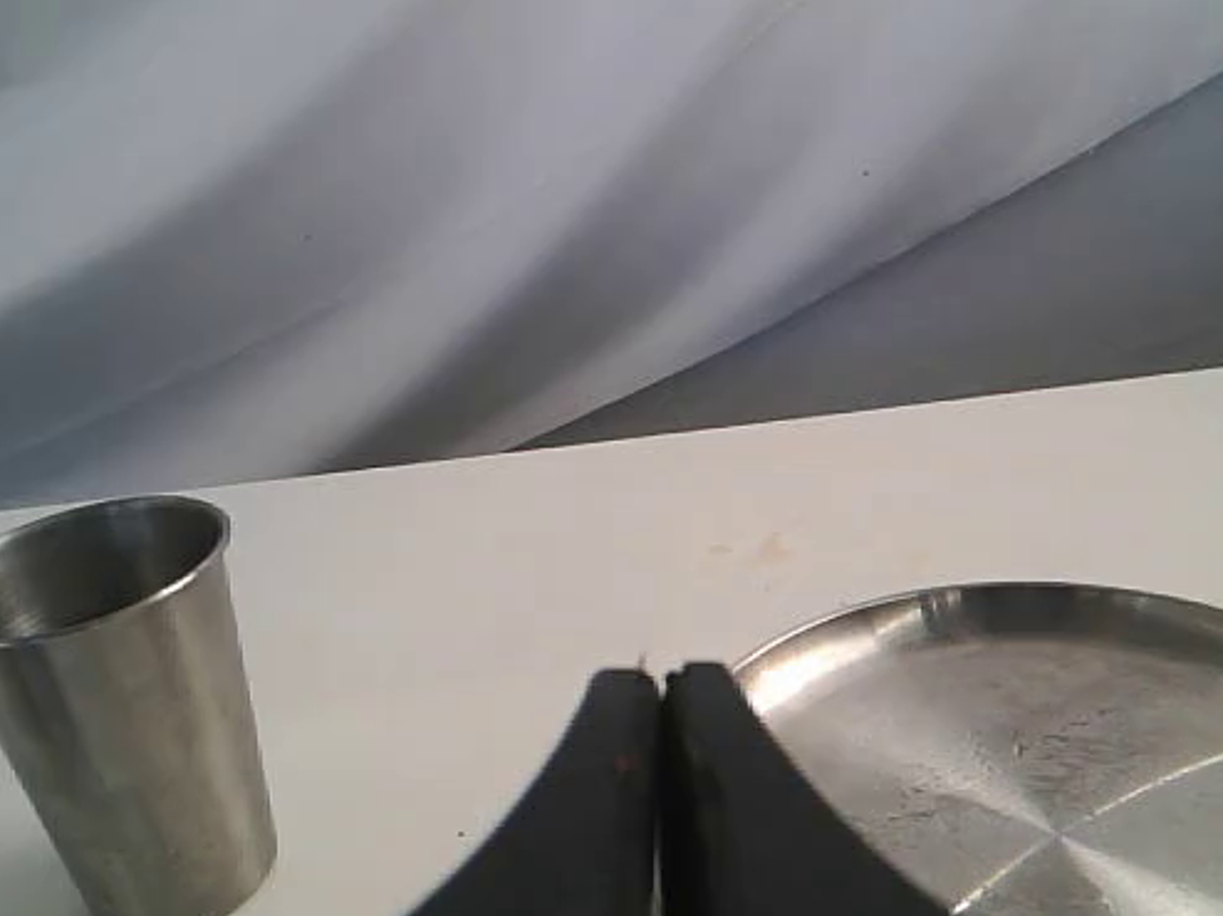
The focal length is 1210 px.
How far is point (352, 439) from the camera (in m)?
0.913
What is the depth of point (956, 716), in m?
0.415
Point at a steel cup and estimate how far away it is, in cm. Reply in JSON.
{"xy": [105, 709], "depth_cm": 32.6}
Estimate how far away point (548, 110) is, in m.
0.808
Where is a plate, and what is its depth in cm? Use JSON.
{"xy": [1097, 783], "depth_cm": 38.3}
